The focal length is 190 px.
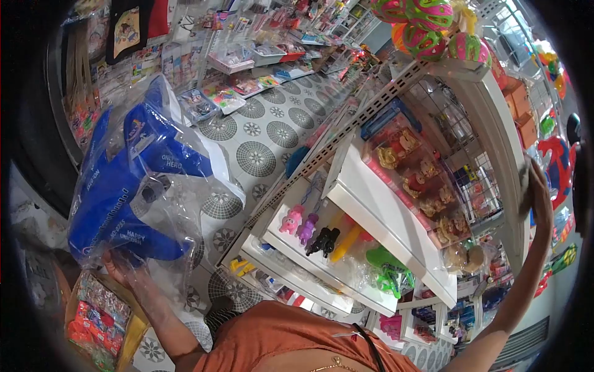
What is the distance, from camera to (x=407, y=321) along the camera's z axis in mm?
1083

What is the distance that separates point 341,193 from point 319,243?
0.30 metres

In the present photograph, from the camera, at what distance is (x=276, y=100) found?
216.7cm

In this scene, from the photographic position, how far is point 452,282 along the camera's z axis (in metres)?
0.44

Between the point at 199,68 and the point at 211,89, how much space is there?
0.32m

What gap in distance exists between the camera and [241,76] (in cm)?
183.3

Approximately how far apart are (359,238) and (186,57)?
159.9 cm

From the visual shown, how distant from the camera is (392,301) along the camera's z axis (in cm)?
64.4

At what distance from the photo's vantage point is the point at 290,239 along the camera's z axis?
55.6cm

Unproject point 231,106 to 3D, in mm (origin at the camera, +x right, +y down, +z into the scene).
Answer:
(-640, -769, 1577)

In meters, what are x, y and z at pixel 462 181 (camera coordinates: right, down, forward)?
(0.581, -0.028, 0.491)

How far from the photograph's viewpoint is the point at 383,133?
0.42 meters

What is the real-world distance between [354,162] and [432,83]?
0.37 m

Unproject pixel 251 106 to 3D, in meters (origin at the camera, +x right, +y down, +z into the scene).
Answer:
(-0.525, -0.899, 1.884)

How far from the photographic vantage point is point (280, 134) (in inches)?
76.78

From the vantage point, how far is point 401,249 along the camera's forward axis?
0.34 meters

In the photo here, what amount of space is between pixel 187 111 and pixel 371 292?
1653mm
